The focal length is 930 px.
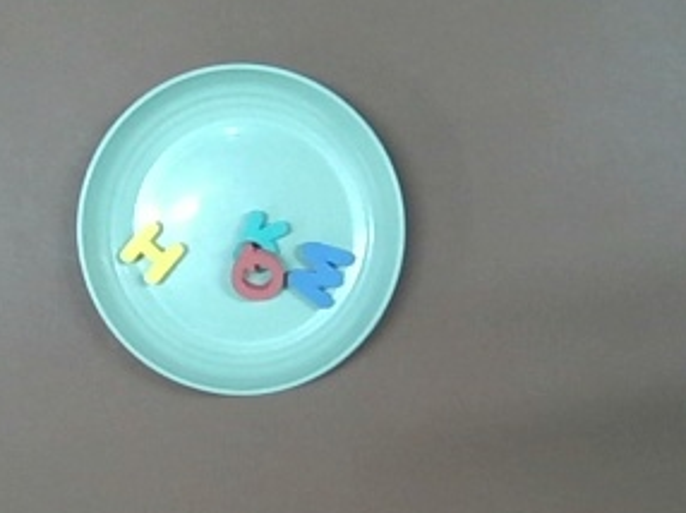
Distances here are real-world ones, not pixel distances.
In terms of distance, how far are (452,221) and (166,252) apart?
18.1 centimetres

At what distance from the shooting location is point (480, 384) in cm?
60.2

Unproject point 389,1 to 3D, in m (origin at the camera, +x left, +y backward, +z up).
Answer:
(-0.027, -0.596, 0.155)

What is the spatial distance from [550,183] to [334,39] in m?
0.161

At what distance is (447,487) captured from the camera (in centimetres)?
60.2

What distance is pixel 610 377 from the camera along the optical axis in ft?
1.991

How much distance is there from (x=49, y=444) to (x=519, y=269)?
324 mm

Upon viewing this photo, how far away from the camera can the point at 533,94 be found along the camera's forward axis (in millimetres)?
601

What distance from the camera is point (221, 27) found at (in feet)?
1.937

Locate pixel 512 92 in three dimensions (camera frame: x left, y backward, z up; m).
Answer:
(-0.103, -0.600, 0.100)

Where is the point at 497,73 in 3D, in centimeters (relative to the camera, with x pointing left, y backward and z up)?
(-9.4, -60.0, 11.1)

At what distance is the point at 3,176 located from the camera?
0.584m

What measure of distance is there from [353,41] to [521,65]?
105 mm

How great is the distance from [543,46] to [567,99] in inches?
1.40

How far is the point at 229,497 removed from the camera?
1.950ft

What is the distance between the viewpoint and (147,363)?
0.565m

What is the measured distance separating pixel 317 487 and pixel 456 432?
97 mm

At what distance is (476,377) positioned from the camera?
0.602 metres
